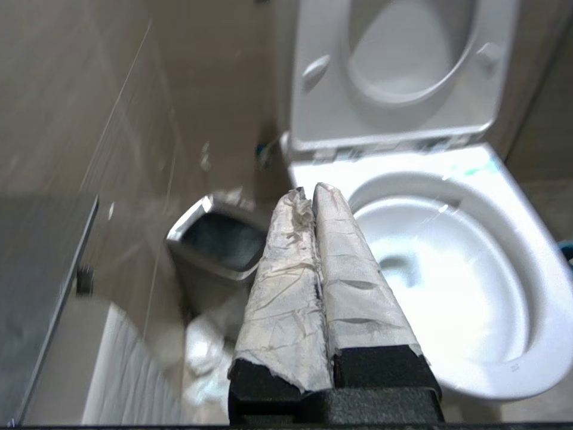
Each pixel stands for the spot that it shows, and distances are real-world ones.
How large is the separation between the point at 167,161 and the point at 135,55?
27.1cm

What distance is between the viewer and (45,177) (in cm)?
39.8

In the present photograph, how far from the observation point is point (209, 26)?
91.0cm

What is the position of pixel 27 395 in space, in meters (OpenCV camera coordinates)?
(-0.174, 0.121, 0.252)

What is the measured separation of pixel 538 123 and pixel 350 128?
690mm

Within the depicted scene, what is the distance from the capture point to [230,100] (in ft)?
3.457

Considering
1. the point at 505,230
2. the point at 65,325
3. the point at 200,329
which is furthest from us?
the point at 200,329

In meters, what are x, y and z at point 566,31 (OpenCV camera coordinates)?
(0.663, -0.436, 0.950)

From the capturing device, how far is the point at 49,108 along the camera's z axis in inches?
16.42

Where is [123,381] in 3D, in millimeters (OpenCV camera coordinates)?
(-140, 143, 326)

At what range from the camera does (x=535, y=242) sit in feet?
2.038

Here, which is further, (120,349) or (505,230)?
(505,230)

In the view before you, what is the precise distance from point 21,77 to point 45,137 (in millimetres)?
63

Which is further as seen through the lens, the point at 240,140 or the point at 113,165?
the point at 240,140

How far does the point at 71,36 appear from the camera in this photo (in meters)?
0.482

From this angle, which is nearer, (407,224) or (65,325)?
(65,325)

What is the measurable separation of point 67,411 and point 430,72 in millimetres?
715

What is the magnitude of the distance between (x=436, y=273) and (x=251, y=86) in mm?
650

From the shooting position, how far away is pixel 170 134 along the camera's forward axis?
1005 millimetres

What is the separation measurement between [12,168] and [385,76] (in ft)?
1.919

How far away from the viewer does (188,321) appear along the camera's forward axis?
992 mm

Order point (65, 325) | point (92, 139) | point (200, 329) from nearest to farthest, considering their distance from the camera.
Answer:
1. point (65, 325)
2. point (92, 139)
3. point (200, 329)

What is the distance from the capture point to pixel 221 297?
2.695ft
